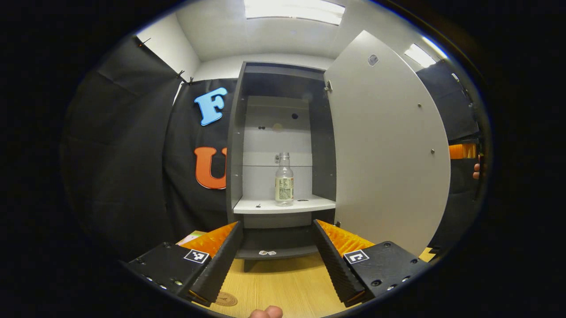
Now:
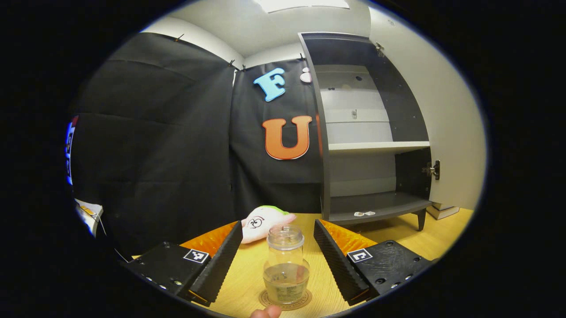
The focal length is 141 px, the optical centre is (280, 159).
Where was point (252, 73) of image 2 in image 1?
[196, 89]
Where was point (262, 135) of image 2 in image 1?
[193, 162]
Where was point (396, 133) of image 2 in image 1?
[316, 180]
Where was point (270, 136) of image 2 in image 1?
[200, 164]
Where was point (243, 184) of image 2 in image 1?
[177, 207]
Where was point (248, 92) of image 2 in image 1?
[186, 111]
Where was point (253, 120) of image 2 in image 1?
[186, 145]
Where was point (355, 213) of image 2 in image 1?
[260, 252]
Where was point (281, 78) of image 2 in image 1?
[222, 101]
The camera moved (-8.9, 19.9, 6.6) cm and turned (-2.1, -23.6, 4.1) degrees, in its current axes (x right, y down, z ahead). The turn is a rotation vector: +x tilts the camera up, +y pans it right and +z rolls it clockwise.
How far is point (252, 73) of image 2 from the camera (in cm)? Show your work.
In image 1: (196, 89)
Lens distortion: too large to triangulate
Depth ≈ 103.0 cm
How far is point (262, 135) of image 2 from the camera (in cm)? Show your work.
In image 1: (193, 162)
Lens distortion: too large to triangulate
Depth ≈ 92.6 cm
